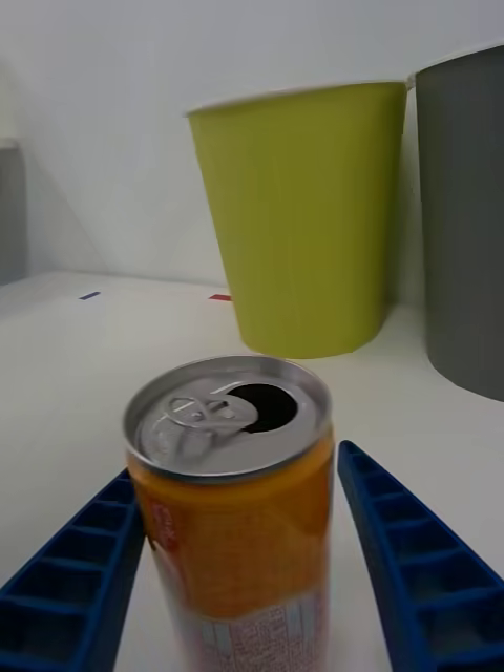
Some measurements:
Query: If I'm looking through this camera, how far away is the spot at pixel (406, 348)?
Result: Somewhere near 0.401 m.
Query: Which is nearer in depth, the spot at pixel (256, 247) or the spot at pixel (239, 62)?
Result: That would be the spot at pixel (256, 247).
Query: Give the depth of the spot at pixel (369, 626) relative to the camera.
Result: 0.175 m from the camera.
Query: I'm trying to figure out if the spot at pixel (334, 228) or the spot at pixel (146, 294) is closer to the camera. Which?
Result: The spot at pixel (334, 228) is nearer.
Query: Compute the depth of the spot at pixel (76, 302) in camera coordinates.
Result: Roughly 0.659 m.
